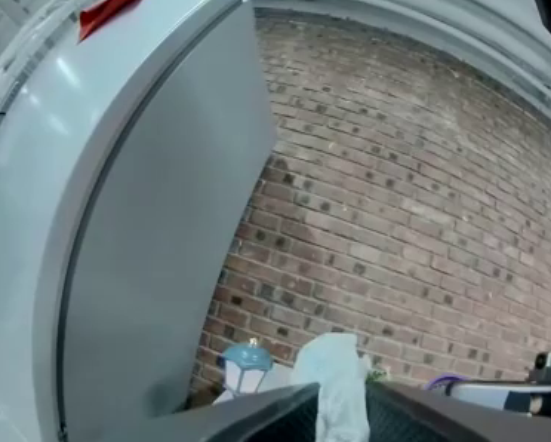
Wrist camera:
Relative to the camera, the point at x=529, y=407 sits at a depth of 6.2 cm.
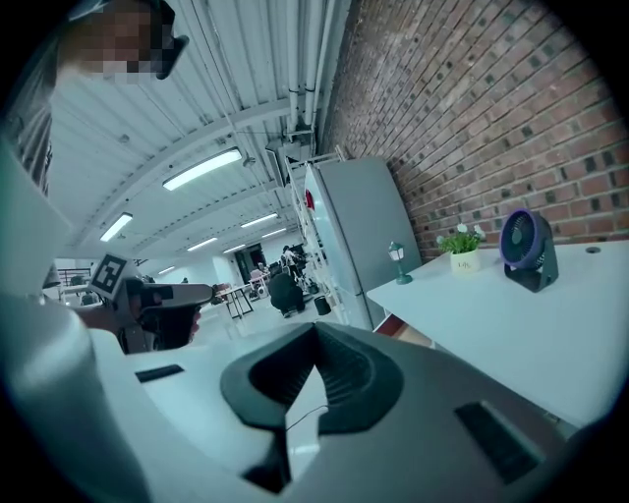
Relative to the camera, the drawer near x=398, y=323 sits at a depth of 61.7 cm.
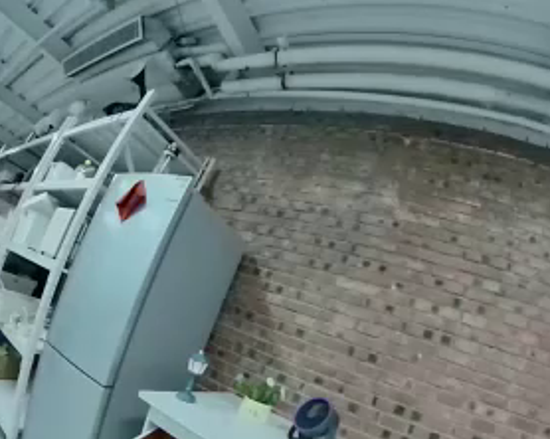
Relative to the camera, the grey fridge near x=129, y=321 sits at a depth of 97.6 cm.
